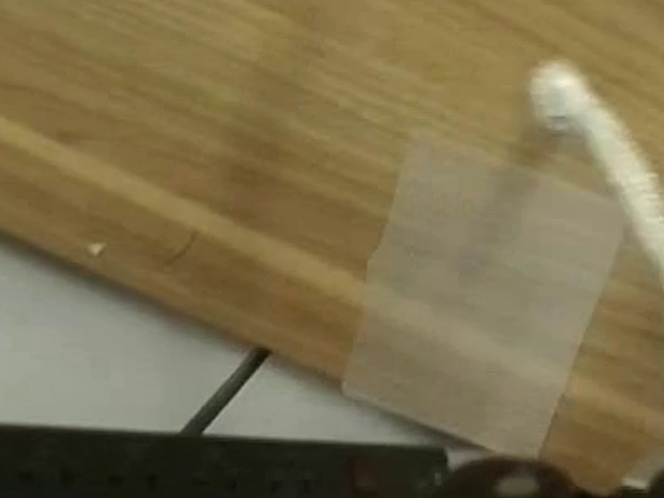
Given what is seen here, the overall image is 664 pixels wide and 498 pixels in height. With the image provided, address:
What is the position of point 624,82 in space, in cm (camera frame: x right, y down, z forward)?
(10.8, -6.3, 45.0)

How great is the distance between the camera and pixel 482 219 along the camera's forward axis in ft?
1.631

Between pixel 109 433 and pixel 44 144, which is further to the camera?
pixel 44 144

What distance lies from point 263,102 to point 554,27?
0.125m

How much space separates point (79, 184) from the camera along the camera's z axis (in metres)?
0.560

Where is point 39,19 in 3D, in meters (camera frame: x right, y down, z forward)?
(-0.112, -0.092, 0.532)

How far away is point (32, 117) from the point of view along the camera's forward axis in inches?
21.82

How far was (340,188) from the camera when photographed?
0.514 metres

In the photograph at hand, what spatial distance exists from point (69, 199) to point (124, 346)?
6.8 cm

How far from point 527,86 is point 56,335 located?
238 mm

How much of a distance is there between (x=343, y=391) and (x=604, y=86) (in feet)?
0.619

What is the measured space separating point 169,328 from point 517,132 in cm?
20.0

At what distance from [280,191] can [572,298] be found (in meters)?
0.129

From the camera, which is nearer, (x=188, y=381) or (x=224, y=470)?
(x=224, y=470)

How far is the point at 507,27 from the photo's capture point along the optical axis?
1.505 feet

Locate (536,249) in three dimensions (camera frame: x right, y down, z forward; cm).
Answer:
(8.2, 0.0, 49.3)

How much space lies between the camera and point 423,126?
489mm

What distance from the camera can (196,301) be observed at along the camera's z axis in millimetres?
565

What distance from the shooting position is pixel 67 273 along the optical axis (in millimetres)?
607

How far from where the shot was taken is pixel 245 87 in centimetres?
51.1
